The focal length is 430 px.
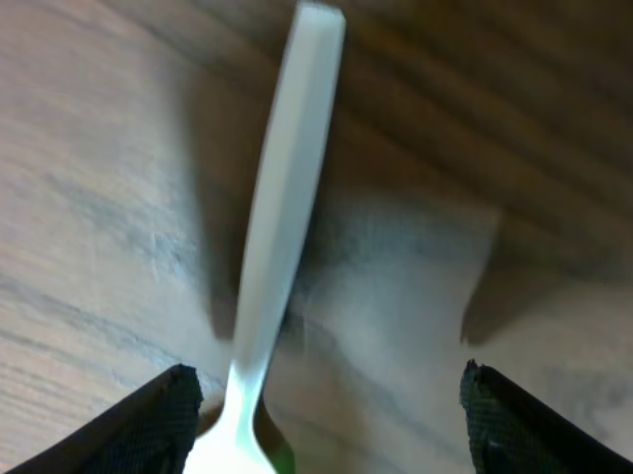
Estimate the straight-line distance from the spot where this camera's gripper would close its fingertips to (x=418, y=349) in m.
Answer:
0.027

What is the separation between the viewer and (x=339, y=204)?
0.089 meters

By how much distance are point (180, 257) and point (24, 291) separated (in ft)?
0.143

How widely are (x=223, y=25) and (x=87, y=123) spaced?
0.034 metres

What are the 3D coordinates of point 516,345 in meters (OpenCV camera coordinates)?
(0.048, 0.026, 0.102)

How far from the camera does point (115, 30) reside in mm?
78

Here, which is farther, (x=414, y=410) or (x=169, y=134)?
(x=414, y=410)

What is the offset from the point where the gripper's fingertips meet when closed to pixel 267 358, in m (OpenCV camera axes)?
(-0.014, -0.003, 0.015)

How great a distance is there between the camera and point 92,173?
0.299ft

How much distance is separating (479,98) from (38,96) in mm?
85

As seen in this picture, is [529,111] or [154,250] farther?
[154,250]

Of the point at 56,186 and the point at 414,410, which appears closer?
the point at 56,186

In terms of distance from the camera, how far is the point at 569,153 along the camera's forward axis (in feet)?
0.262

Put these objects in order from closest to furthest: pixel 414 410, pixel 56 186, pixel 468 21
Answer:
pixel 468 21 → pixel 56 186 → pixel 414 410

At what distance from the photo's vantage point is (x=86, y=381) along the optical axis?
121mm

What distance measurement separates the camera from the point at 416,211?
8.8 cm

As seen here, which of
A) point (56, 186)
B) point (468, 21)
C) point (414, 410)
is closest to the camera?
point (468, 21)

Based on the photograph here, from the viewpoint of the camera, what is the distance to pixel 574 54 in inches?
2.84

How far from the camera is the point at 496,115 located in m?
0.078

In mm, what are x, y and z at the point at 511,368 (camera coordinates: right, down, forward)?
(48, 33, 105)

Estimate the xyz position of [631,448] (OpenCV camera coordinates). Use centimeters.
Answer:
(8.6, 5.8, 11.4)

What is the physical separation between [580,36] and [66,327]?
0.131 meters

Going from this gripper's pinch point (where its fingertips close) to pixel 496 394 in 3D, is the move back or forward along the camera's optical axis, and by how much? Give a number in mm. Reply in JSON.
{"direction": "back", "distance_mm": 18}

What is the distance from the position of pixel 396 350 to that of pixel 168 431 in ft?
0.179

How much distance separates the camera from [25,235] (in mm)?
100

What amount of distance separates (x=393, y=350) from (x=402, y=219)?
0.118ft

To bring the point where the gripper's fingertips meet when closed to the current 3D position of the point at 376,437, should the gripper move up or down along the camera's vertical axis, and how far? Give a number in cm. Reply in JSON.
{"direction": "down", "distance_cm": 2.3}
